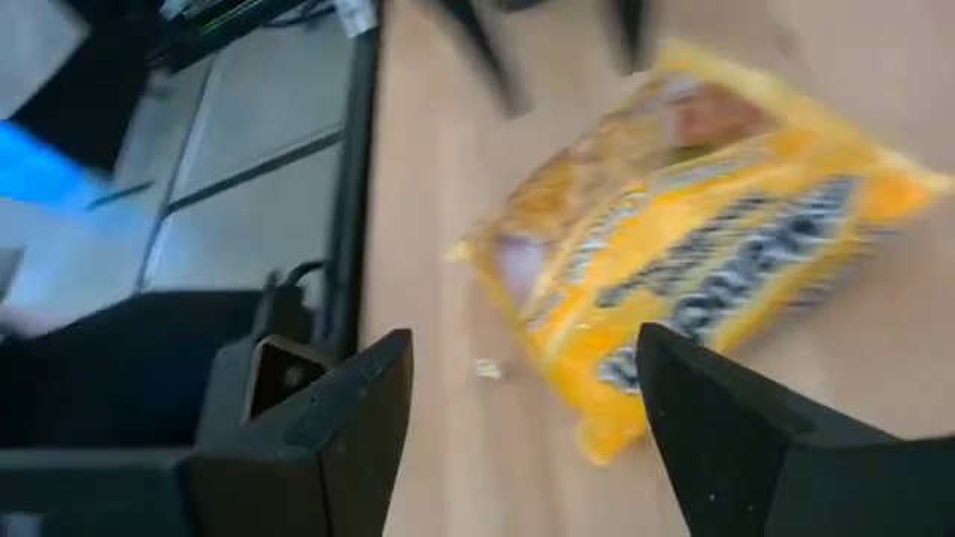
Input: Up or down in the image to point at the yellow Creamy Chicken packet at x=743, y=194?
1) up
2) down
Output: 1) up
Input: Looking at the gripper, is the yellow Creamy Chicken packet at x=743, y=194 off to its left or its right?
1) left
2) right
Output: 2) right
